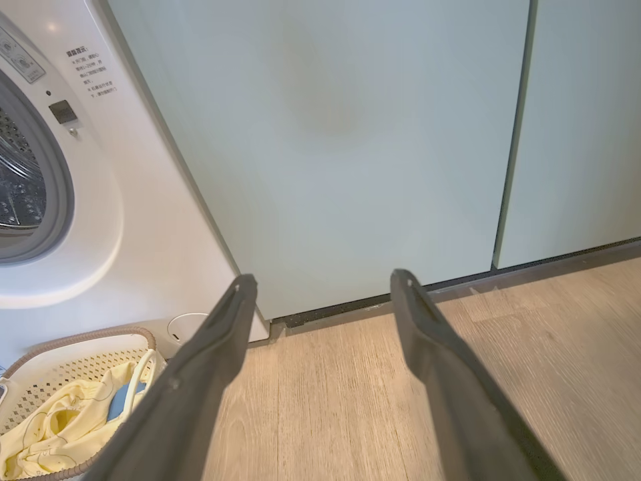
In camera coordinates, the floor seen at x=566, y=374 has a depth of 47.8 cm.
Of the spot at pixel x=248, y=61 and the spot at pixel x=553, y=400, the one farther from the camera is the spot at pixel x=553, y=400.
distance from the spot at pixel x=282, y=217 to the spot at pixel x=85, y=413 is roughly 40.8 cm
The estimated depth of the spot at pixel x=85, y=413 from the camera is 46.8 cm.
